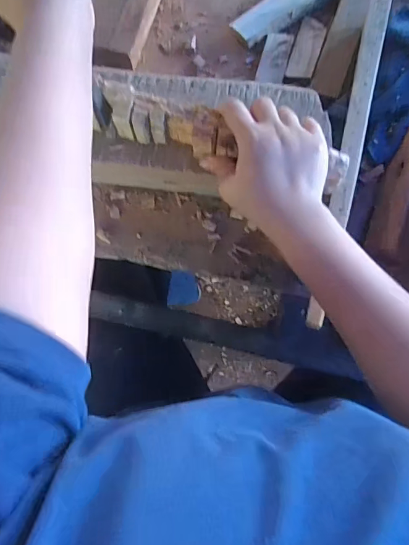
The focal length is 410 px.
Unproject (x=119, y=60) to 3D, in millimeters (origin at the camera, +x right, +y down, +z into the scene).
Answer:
(-109, -272, 521)

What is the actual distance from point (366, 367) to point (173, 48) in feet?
1.543

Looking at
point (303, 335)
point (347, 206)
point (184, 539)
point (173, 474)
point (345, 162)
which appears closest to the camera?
point (184, 539)

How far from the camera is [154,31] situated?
0.557 m

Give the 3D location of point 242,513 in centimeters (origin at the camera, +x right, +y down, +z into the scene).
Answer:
(1.6, 10.1, 17.1)

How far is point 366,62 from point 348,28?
0.092m

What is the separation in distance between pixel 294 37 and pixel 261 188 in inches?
11.89

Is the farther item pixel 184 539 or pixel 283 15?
pixel 283 15

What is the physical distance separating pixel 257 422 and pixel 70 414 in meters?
0.111

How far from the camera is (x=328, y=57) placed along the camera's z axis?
510 mm

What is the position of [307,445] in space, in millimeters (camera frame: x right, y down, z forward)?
(56, 94, 221)

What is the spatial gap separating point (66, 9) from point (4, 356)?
0.735ft

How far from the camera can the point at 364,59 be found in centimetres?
45.4

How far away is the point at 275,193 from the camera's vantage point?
0.348 meters

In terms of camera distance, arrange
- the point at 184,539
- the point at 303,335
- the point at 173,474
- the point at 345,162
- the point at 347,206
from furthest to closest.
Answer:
1. the point at 303,335
2. the point at 347,206
3. the point at 345,162
4. the point at 173,474
5. the point at 184,539

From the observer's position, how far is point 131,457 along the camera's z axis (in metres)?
0.179

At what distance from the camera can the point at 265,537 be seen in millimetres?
163

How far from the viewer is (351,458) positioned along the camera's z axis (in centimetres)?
20.8

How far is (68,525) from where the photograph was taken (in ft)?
0.495

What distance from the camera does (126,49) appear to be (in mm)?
517

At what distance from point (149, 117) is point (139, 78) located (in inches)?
3.34

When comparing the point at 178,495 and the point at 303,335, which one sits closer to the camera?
the point at 178,495

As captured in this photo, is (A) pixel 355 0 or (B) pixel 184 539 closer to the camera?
(B) pixel 184 539
